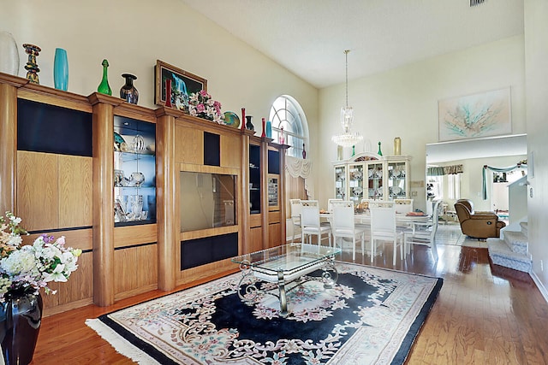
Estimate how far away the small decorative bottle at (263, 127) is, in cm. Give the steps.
Opposite edges: (263, 117), (263, 137)
Physical span ≈ 34.9 cm
Span in pixels = 137 - 117 = 20 px
Focal length ≈ 280 px
Distance = focal length * physical span / span in pixels = 280 * 34.9 / 20 = 488.6 cm
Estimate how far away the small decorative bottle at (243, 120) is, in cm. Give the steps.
Opposite edges: (243, 107), (243, 130)
Physical span ≈ 34.9 cm
Span in pixels = 130 - 107 = 23 px
Distance = focal length * physical span / span in pixels = 280 * 34.9 / 23 = 424.9 cm
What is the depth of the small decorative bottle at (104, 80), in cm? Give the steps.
Opposite edges: (103, 59), (107, 95)
Physical span ≈ 37.6 cm
Span in pixels = sqrt((107 - 103)^2 + (95 - 59)^2) = 36 px
Distance = focal length * physical span / span in pixels = 280 * 37.6 / 36 = 292.4 cm
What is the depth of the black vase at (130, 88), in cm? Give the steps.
Opposite edges: (129, 73), (129, 102)
Physical span ≈ 33.9 cm
Span in pixels = 102 - 73 = 29 px
Distance = focal length * physical span / span in pixels = 280 * 33.9 / 29 = 327.3 cm
